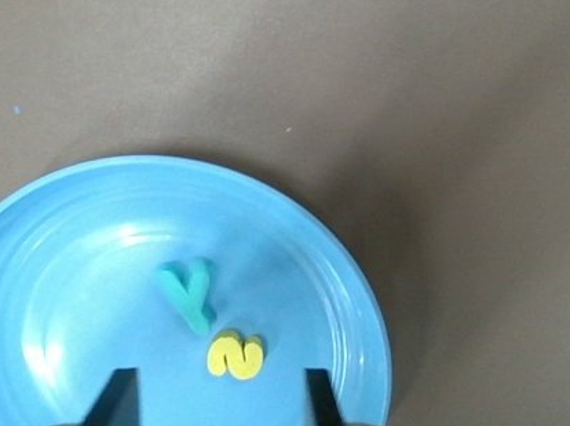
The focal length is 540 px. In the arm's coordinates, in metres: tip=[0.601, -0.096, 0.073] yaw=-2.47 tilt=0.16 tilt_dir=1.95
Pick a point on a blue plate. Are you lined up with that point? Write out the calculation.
Blue plate: at (15, 312)
Going straight down, the gripper lands at: (237, 295)
Gap right in the picture ≈ -0.100 m
Gap up in the picture ≈ -0.007 m
Picture right, in the arm's axes = (cos(yaw), sin(yaw)) = (cos(-2.47), sin(-2.47)) = (-0.783, -0.622)
Picture up, in the arm's axes = (-sin(yaw), cos(yaw)) = (0.622, -0.783)
Move = gap right · picture right + gap up · picture up = -0.100 · (-0.783, -0.622) + (-0.007) · (0.622, -0.783) = (0.074, 0.068) m
New position = tip + move = (0.601, -0.096) + (0.074, 0.068) = (0.675, -0.028) m
Length of the move = √(0.074² + 0.068²) = 0.100 m
Lined up (within 0.02 m)? 0.100 ≥ 0.02, so no
